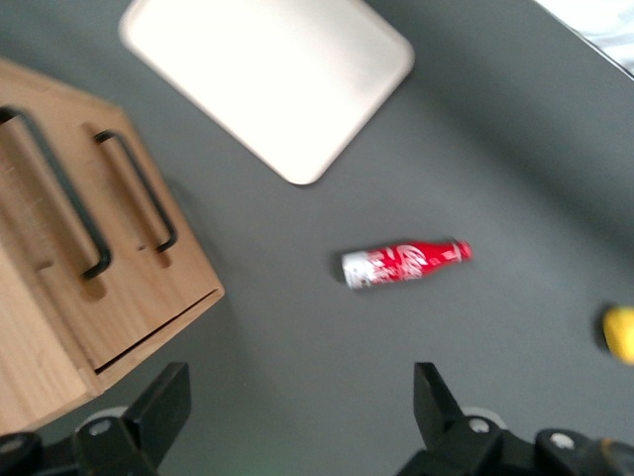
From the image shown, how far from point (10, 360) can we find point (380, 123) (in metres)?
0.513

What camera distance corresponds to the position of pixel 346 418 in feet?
2.089

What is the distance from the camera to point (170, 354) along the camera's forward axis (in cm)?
64.1

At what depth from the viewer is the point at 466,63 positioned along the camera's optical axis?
0.558 m

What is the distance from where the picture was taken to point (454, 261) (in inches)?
22.50

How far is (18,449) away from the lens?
0.092 m

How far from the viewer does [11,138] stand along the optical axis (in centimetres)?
33.9

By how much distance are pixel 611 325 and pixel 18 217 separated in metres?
0.759

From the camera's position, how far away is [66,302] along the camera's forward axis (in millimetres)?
324

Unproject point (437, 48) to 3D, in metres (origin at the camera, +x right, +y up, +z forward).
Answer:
(0.171, 0.280, 0.558)

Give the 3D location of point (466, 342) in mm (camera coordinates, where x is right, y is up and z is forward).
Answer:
(231, -166, 608)

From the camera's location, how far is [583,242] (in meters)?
0.578

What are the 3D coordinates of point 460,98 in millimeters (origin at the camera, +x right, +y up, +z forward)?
(206, 208, 564)

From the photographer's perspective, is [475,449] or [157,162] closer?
[475,449]

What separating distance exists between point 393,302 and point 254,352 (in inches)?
9.60

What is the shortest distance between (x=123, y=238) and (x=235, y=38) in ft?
1.133

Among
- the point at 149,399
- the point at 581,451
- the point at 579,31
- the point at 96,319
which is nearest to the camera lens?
the point at 581,451

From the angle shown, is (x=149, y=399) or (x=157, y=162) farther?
(x=157, y=162)

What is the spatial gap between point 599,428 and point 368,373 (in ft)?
1.263

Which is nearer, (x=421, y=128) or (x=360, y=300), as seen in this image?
(x=421, y=128)

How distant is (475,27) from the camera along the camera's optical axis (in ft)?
1.809

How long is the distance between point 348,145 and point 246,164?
0.527 ft

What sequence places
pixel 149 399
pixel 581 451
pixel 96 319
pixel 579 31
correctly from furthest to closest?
1. pixel 579 31
2. pixel 96 319
3. pixel 149 399
4. pixel 581 451
